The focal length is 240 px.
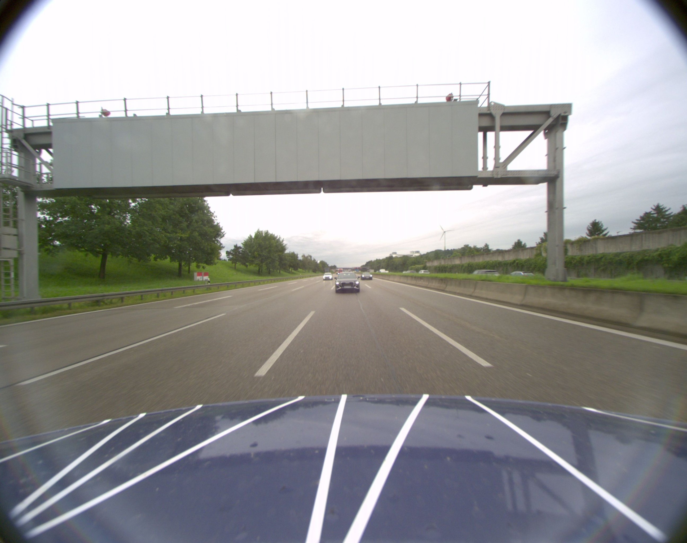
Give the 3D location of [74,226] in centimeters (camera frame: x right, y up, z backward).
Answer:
(-2242, 396, -2001)

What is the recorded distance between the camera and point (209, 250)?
34.0 meters

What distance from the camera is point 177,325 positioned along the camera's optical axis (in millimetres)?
8285

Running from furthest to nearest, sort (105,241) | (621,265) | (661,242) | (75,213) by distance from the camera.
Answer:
1. (621,265)
2. (661,242)
3. (75,213)
4. (105,241)

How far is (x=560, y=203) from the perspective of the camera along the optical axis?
31.7 feet

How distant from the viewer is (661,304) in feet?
16.8

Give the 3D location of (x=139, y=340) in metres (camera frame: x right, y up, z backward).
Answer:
(-5.56, -1.79, -6.55)

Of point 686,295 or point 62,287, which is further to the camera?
point 62,287

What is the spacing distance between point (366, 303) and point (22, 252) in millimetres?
15930

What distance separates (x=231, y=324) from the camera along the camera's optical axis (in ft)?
26.9

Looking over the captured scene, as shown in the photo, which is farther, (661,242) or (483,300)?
(661,242)

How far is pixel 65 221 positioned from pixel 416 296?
31836 millimetres

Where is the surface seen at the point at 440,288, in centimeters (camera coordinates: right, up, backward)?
(673, -99, -1696)

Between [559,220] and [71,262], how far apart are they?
40.5 metres

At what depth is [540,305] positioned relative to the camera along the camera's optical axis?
8252 millimetres

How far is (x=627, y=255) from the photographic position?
2998 centimetres

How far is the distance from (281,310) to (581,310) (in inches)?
409

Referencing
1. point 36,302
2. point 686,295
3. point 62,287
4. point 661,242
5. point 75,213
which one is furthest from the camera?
point 661,242

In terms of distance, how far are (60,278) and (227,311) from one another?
22.0 metres

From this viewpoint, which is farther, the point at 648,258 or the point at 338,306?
the point at 648,258

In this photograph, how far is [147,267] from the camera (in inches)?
1320

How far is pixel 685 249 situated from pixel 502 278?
96.0 feet

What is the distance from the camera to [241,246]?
62.2 metres
